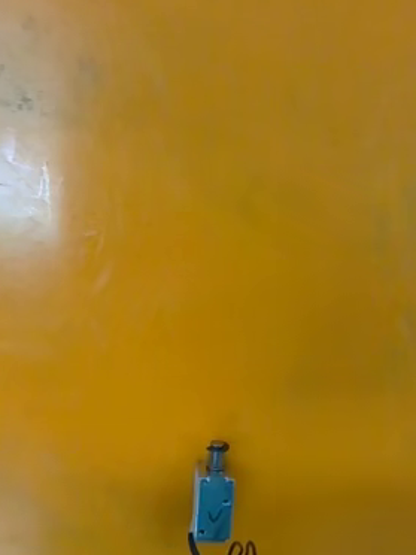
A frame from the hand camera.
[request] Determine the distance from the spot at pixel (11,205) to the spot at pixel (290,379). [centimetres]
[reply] 9.1
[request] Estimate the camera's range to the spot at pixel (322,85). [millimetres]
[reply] 160
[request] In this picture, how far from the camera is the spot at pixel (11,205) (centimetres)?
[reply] 15.5
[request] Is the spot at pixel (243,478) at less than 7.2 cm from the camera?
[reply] No.
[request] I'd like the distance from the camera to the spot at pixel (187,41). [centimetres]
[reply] 15.6
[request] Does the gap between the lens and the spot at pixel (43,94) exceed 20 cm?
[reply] No.
